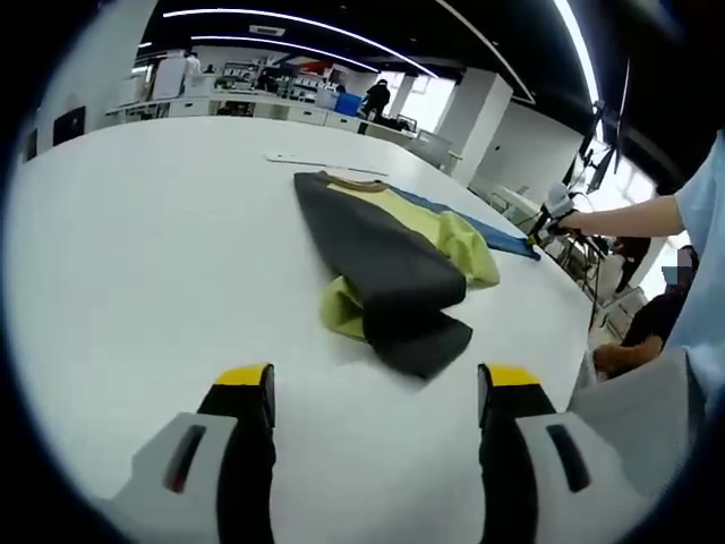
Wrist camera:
Now determine: the spot at pixel x=210, y=228 or the spot at pixel x=350, y=103, which is farther from the camera?
Answer:
The spot at pixel x=350, y=103
I wonder if the spot at pixel x=465, y=280 is further away from the camera than the spot at pixel x=203, y=102.
Answer:
No
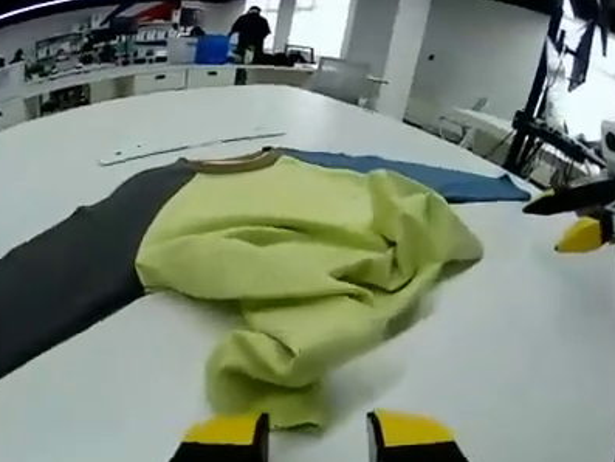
Now determine: the spot at pixel x=420, y=315 or the spot at pixel x=270, y=383, which is farther from the camera?
Answer:
The spot at pixel x=420, y=315
I wonder if the spot at pixel x=329, y=112 is further away from the camera than the spot at pixel x=516, y=99.
Answer:
No
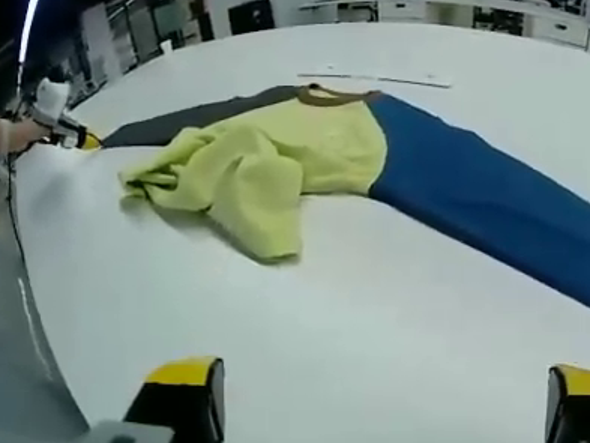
Now determine: the spot at pixel x=367, y=158 or the spot at pixel x=350, y=60, which is farther from the camera?
Answer:
The spot at pixel x=350, y=60
I wonder if the spot at pixel x=305, y=6 is further away from the camera than the spot at pixel x=311, y=149.
Answer:
Yes
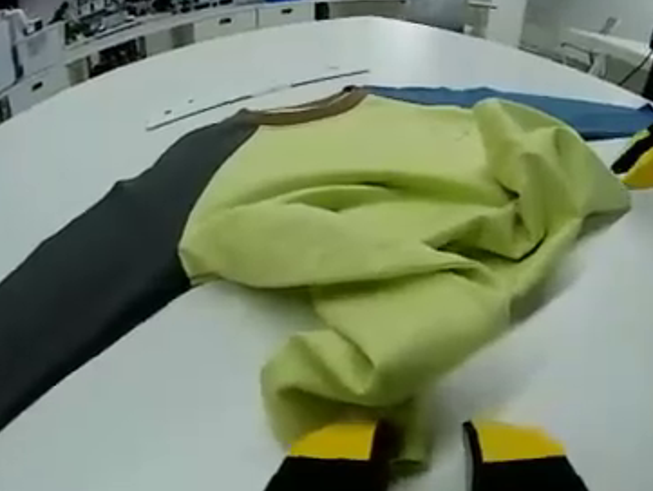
Now determine: the spot at pixel x=599, y=231 or the spot at pixel x=416, y=8, which is farther from the camera?
Answer:
The spot at pixel x=416, y=8
I wonder if the spot at pixel x=210, y=327 is further away from the camera than the spot at pixel x=290, y=86.
Answer:
No
